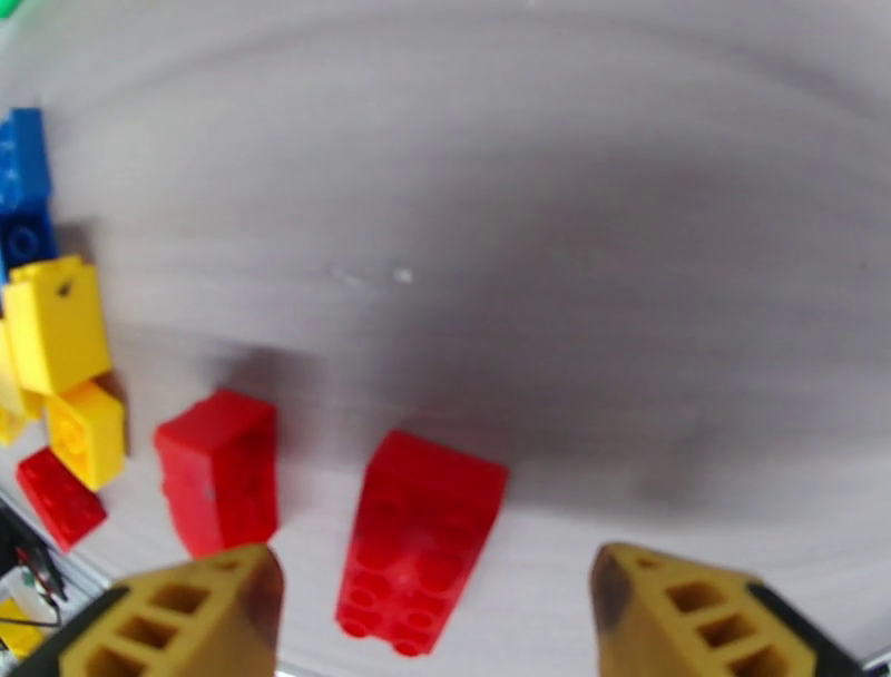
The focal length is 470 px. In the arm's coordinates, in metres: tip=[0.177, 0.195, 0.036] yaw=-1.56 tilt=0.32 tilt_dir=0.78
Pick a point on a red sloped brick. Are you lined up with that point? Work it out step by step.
Red sloped brick: at (418, 540)
Going straight down, the gripper lands at: (460, 553)
Gap right in the image ≈ -0.010 m
Gap up in the image ≈ 0.002 m
Image right, in the arm's axes = (cos(yaw), sin(yaw)) = (cos(-1.56), sin(-1.56)) = (0.011, -1.000)
Image up, in the arm's axes = (-sin(yaw), cos(yaw)) = (1.000, 0.011)
Move = gap right * image right + gap up * image up = -0.010 * (0.011, -1.000) + 0.002 * (1.000, 0.011) = (0.002, 0.010) m
New position = tip + move = (0.177, 0.195) + (0.002, 0.010) = (0.179, 0.205) m
Length of the move = sqrt(0.002^2 + 0.010^2) = 0.010 m
Lined up (within 0.02 m)? 0.010 < 0.02, so yes
